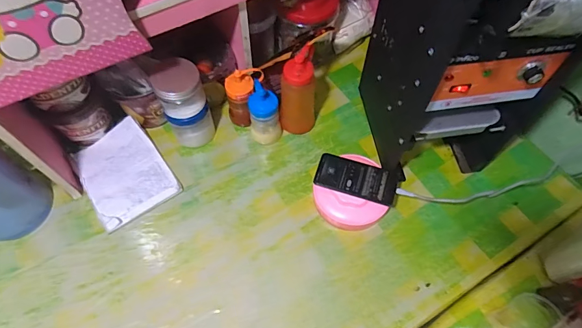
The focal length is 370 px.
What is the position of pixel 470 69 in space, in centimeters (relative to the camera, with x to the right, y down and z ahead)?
(25.0, -13.1, 52.0)

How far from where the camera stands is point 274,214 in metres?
0.746

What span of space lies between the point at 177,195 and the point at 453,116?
0.549m

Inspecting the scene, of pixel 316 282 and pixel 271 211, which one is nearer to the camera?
pixel 316 282

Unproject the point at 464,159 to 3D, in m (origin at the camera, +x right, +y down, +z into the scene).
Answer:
(0.366, -0.010, 0.789)

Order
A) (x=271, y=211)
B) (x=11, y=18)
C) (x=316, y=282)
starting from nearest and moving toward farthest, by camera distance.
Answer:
(x=11, y=18) < (x=316, y=282) < (x=271, y=211)

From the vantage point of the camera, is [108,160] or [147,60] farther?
[108,160]

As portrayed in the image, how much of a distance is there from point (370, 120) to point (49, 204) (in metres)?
0.698

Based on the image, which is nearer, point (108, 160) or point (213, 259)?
point (213, 259)

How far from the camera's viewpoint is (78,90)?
69.0 centimetres

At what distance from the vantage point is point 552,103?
868 millimetres

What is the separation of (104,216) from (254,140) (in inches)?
13.41

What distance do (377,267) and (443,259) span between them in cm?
12.6

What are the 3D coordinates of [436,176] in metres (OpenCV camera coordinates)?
(0.309, 0.026, 0.794)

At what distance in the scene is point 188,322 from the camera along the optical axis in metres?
0.643

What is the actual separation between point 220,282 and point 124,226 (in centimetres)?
22.7

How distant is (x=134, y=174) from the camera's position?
2.588ft

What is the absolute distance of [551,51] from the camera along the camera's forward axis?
0.497 m

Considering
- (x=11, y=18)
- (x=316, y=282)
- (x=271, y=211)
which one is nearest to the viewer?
(x=11, y=18)

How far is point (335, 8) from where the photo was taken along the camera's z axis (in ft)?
2.751

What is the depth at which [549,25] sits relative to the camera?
380 millimetres

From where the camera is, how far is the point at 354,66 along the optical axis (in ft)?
3.081

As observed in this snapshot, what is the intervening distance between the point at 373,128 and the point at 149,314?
576 mm
